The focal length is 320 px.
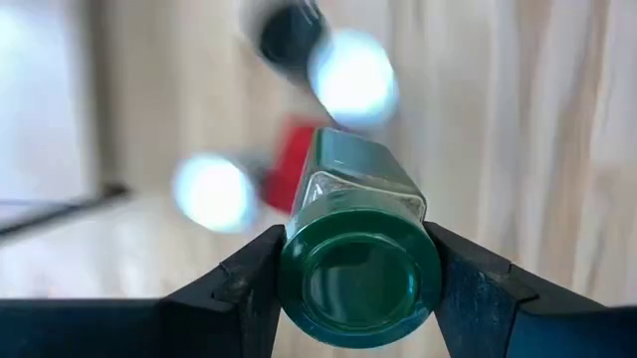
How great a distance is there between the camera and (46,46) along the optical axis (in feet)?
0.822

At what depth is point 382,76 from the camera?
7.26 inches

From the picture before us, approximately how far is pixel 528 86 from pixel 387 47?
0.413 ft

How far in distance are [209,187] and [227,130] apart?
0.394 ft

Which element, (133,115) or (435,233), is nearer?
(435,233)

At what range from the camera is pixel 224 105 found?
0.297m

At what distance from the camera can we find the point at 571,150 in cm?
28.4

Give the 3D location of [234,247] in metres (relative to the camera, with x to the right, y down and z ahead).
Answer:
(-0.087, 0.066, 0.324)

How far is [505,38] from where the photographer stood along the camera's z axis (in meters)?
0.270

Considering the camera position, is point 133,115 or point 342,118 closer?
point 342,118

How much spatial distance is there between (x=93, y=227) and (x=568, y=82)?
47.0 cm

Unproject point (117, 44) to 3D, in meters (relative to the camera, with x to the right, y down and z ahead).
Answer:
(-0.185, -0.126, 0.292)

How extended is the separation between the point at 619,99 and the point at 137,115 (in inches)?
16.94

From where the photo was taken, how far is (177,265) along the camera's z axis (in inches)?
13.04

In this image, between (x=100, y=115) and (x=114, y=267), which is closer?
(x=100, y=115)

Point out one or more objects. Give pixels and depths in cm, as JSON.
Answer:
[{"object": "dark-lidded jar", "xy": [289, 29], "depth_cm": 18.1}, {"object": "red tin", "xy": [289, 174], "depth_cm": 21.8}, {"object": "green lid", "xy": [355, 268], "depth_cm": 8.2}]

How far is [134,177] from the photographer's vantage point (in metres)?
0.315

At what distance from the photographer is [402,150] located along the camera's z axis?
11.62 inches
